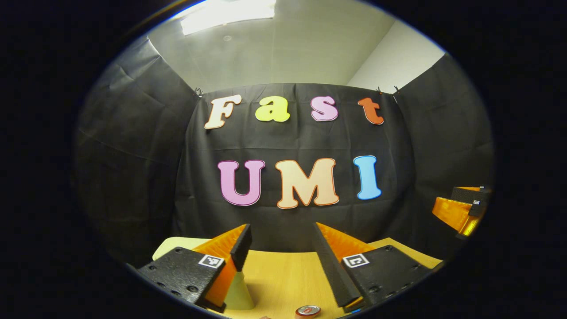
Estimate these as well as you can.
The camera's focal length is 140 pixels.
Query: Which one's further back, point (350,113) or point (333,79)?
Result: Point (333,79).
Query: Point (333,79) from point (337,124), distance?
Result: 162.7 centimetres.
Query: Along the viewing direction, how far away is point (377,106)?
Result: 77.5 centimetres.
Query: Please estimate how far point (350,113) lies from point (359,91).
Result: 28.7 centimetres.
Query: What's the range from the camera to point (254,178)?
Result: 75.2 centimetres.
Query: What's the depth of point (359,91) in this frame?
Result: 84.4 centimetres.
Query: What distance separates point (212,146) from the camera?
Result: 82.7 centimetres.
